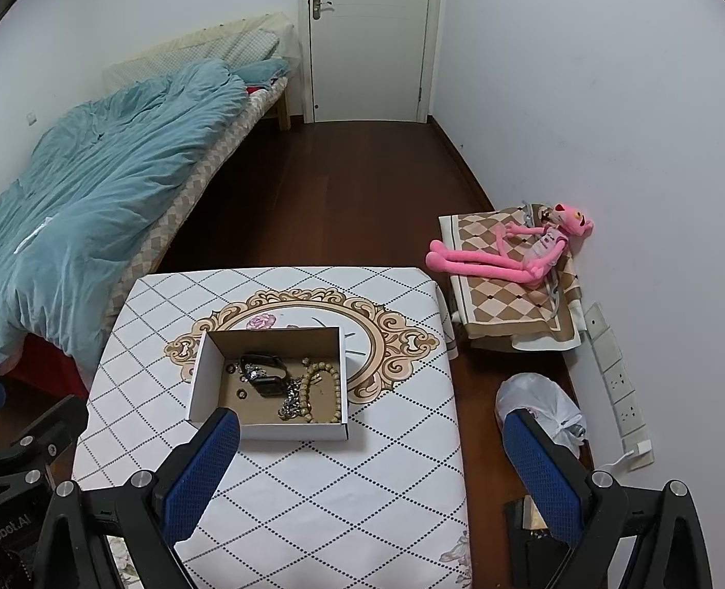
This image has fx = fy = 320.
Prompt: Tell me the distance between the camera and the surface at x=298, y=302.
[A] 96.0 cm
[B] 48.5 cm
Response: [B] 48.5 cm

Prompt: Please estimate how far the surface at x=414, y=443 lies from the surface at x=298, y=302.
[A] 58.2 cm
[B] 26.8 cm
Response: [B] 26.8 cm

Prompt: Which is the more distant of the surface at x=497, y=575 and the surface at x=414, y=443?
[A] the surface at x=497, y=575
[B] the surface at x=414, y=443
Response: [A] the surface at x=497, y=575

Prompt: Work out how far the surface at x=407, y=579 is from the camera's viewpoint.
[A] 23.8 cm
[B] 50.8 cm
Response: [A] 23.8 cm

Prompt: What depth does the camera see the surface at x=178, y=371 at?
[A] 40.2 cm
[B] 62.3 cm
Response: [A] 40.2 cm

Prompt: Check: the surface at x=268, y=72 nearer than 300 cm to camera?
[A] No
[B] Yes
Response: [B] Yes

